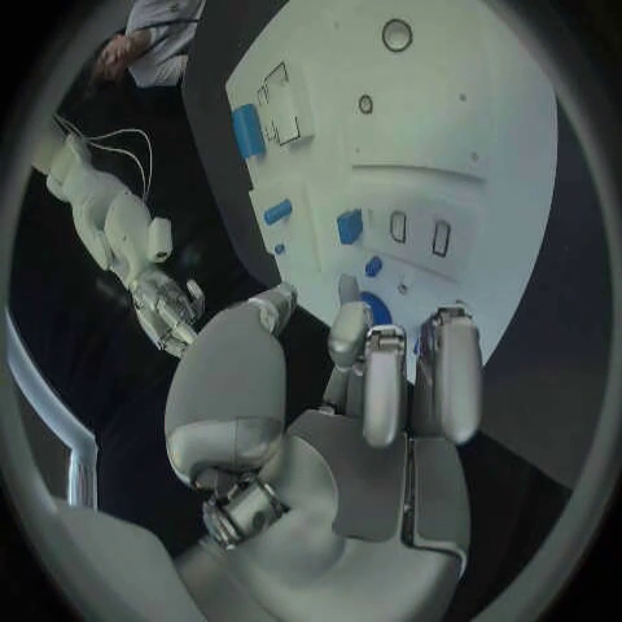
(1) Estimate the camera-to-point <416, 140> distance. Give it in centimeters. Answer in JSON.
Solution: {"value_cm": 8.5}
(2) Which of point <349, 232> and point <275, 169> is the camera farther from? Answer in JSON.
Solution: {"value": "point <275, 169>"}
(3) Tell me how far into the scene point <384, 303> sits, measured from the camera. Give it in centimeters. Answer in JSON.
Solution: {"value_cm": 19.6}
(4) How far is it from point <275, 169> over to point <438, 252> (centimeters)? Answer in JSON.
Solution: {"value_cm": 21.4}
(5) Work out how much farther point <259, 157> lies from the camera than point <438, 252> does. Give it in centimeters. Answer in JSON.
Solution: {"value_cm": 10.3}
